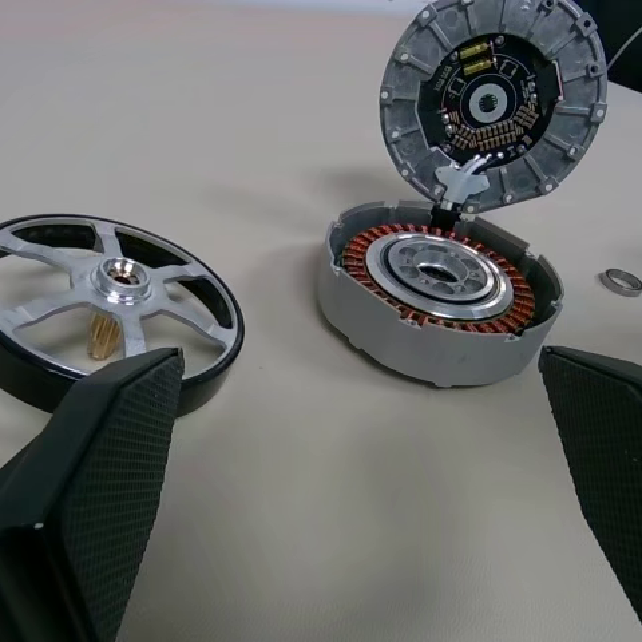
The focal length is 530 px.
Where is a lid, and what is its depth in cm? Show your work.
Location: (495, 86)
Edges: (380, 107), (606, 107)
Size in the image = 606 - 380 = 226 px
Physical size ≈ 9.1 cm
Depth = focal length × physical size / size in the image = 530 × 9.1 / 226 = 21.3 cm
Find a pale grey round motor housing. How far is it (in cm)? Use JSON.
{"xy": [447, 357], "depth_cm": 17.6}
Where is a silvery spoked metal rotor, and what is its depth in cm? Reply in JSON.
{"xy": [121, 281], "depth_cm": 16.0}
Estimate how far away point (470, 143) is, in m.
0.228
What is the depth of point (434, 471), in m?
0.161
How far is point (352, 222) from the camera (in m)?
0.221
